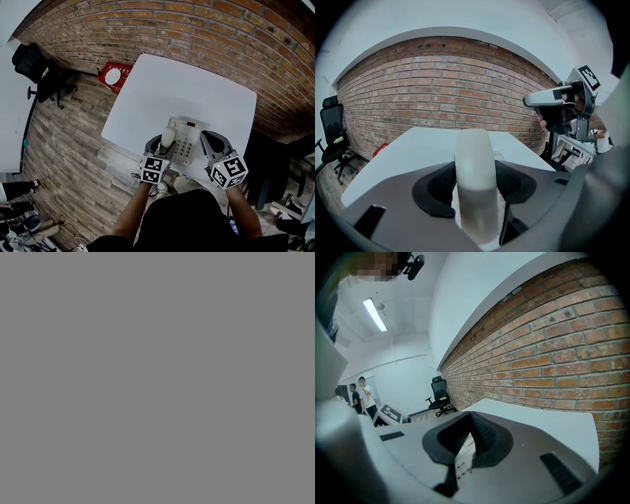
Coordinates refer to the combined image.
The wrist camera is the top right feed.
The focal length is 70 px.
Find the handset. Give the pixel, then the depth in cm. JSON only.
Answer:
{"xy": [471, 153], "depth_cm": 8.0}

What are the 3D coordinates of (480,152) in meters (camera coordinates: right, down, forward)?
(0.007, 0.031, 0.082)

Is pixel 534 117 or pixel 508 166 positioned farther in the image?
pixel 534 117

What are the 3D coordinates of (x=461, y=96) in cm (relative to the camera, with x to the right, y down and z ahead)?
(-8.5, -20.2, 49.7)

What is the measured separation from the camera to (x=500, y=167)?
7.3cm

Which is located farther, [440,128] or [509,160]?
[440,128]

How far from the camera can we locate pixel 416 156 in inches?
9.83

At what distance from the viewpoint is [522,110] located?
24.26 inches

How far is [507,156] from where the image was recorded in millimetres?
326

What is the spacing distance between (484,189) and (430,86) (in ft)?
1.93

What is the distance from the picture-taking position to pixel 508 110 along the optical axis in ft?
1.93

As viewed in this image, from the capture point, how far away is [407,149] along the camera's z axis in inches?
10.65

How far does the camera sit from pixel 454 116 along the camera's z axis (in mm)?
531

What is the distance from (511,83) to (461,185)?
2.274 ft

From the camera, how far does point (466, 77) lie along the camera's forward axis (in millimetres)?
460

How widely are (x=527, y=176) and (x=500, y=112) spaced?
59.1 cm

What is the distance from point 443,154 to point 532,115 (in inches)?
33.62
